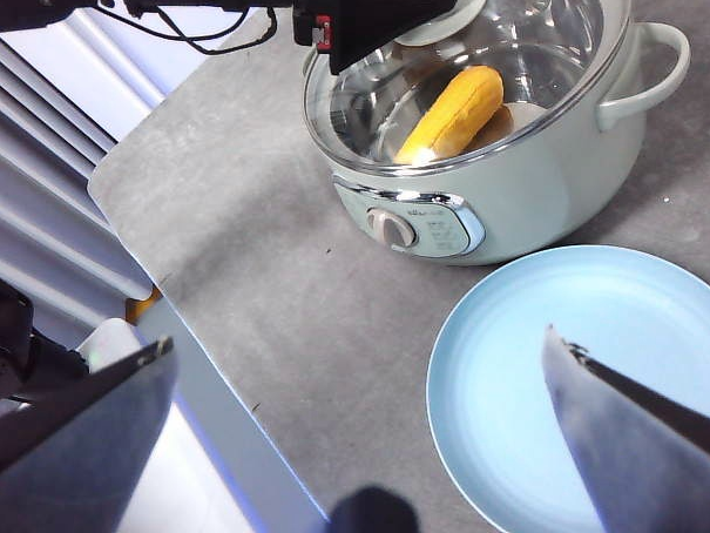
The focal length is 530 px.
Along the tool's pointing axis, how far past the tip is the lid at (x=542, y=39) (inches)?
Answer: About 14.5 inches
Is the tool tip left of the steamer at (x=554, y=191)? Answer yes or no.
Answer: Yes
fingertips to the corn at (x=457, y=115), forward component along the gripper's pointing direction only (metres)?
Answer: About 0.317 metres
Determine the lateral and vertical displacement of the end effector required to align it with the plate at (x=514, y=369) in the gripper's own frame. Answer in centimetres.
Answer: Right 10.6 centimetres, down 14.2 centimetres
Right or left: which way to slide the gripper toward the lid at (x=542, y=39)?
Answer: Right
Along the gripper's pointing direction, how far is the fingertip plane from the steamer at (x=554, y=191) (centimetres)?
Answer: About 22.6 centimetres
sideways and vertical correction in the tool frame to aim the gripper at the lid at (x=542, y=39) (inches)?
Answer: Right 6.0 inches, up 3.0 inches
